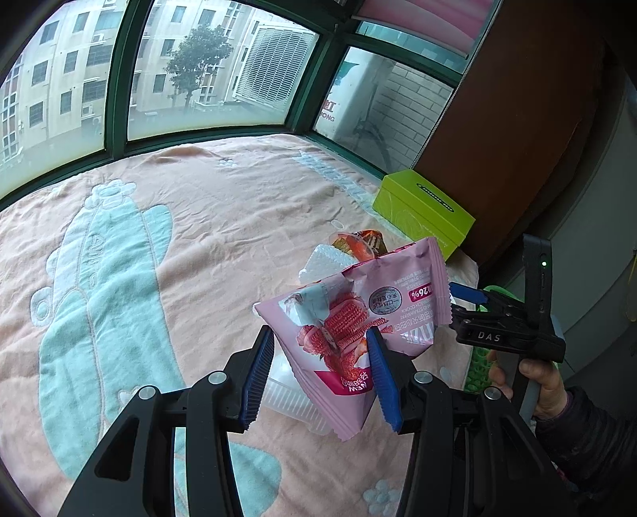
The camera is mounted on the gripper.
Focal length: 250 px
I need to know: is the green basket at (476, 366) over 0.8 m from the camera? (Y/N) N
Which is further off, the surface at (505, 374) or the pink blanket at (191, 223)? the pink blanket at (191, 223)
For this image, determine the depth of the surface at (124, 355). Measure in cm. roughly 16.4 cm
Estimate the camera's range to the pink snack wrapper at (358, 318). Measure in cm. roughly 12.8 cm
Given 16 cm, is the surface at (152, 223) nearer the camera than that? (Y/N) N
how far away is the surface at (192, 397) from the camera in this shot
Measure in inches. roughly 2.5 in
